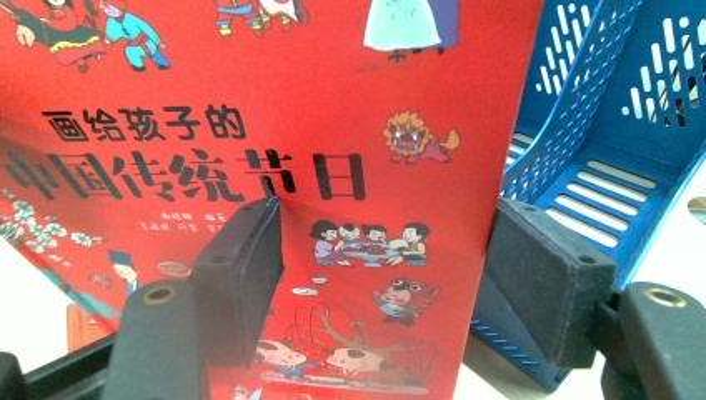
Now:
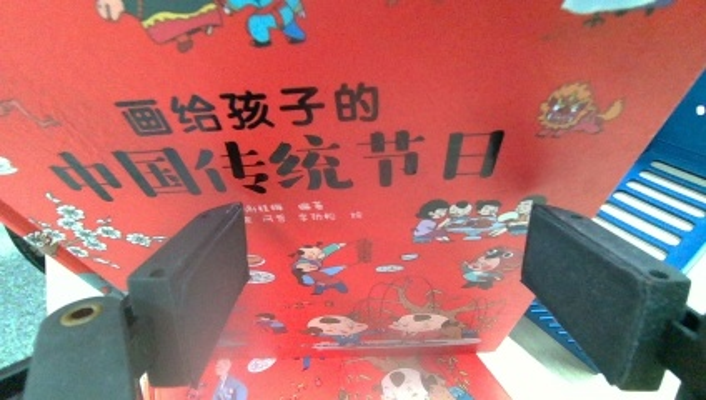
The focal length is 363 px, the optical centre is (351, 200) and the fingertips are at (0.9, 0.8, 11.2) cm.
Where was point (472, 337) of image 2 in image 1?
[416, 385]
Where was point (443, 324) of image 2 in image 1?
[381, 364]
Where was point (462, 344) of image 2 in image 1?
[409, 392]
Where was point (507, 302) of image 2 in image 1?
[437, 345]
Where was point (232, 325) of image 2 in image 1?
out of view
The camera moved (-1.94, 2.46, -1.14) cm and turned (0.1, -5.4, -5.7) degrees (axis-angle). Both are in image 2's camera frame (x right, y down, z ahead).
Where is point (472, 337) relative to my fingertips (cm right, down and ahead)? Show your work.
Same point in image 1: (416, 385)
Lens distortion: small
Corrected for the turn = (416, 385) rotated by (-0.1, 5.4, 5.7) degrees = (433, 397)
Parallax in y = 397 - 337 = 60 px
Pixels from centre = 397 - 200 = 197 px
Depth = (focal length * move down - pixels from centre * move ahead) / parallax = (363 * 2.46 - 197 * (-1.14)) / 60 = (892.98 - (-224.58)) / 60 = 1117.56 / 60 = 18.6 cm
Right of the camera = (x - centre x) * depth / focal length = (472 - 351) * 18.6 / 363 = 6.2 cm
Down from the camera = (y - centre y) * depth / focal length = (337 - 200) * 18.6 / 363 = 7.0 cm
Offset = (right, down, depth) - fingertips = (6.2, 7.0, 18.6) - (0.9, 0.8, 11.2) = (5.3, 6.2, 7.4) cm
Between the fingers? no
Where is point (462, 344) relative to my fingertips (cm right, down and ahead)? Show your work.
Same point in image 1: (409, 392)
Lens distortion: small
Corrected for the turn = (409, 392) rotated by (-0.1, 5.4, 5.7) degrees = (425, 403)
Parallax in y = 403 - 344 = 59 px
Pixels from centre = 403 - 200 = 203 px
Depth = (focal length * move down - pixels from centre * move ahead) / parallax = (363 * 2.46 - 203 * (-1.14)) / 59 = (892.98 - (-231.42)) / 59 = 1124.4 / 59 = 19.1 cm
Right of the camera = (x - centre x) * depth / focal length = (462 - 351) * 19.1 / 363 = 5.8 cm
Down from the camera = (y - centre y) * depth / focal length = (344 - 200) * 19.1 / 363 = 7.6 cm
Offset = (right, down, depth) - fingertips = (5.8, 7.6, 19.1) - (0.9, 0.8, 11.2) = (4.9, 6.8, 7.9) cm
Between the fingers? no
